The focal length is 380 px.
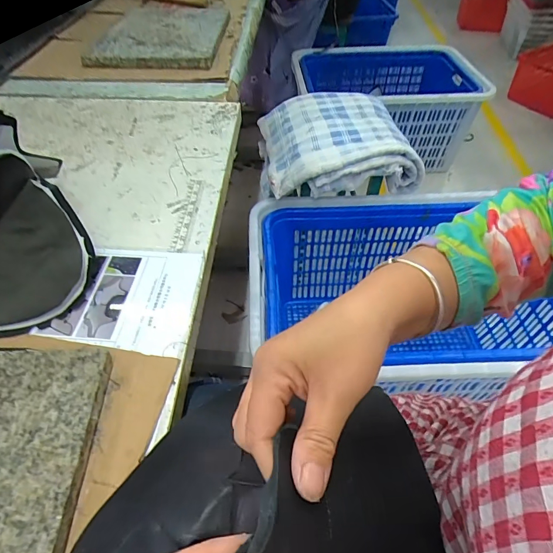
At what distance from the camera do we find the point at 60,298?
42.9 cm

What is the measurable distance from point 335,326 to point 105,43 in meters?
0.991

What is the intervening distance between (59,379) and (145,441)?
0.328 ft

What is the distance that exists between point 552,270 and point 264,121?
1.119 m

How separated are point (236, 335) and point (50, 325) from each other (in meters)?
0.890

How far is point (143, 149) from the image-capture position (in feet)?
2.177

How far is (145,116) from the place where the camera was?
737 mm

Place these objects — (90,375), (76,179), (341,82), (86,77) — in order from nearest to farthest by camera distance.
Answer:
(90,375), (76,179), (86,77), (341,82)

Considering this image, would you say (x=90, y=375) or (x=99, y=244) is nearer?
(x=90, y=375)

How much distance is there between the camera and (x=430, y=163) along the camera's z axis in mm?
1879

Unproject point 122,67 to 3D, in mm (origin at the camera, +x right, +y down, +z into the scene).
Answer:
(-349, -473, 858)

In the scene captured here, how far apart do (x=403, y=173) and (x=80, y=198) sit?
2.832 feet

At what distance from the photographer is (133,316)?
0.431 meters

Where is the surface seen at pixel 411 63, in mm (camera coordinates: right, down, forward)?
(701, -1109, 2008)

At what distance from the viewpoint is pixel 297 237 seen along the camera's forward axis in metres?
1.177

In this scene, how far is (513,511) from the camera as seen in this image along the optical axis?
159 millimetres

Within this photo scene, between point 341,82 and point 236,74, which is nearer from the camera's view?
point 236,74

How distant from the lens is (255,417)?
8.52 inches

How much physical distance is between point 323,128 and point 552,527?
3.707ft

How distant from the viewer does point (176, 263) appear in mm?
491

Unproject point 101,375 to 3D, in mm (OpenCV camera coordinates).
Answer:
(-167, 94, 357)

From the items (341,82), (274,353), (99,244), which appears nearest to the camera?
(274,353)

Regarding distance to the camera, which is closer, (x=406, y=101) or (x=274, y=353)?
(x=274, y=353)
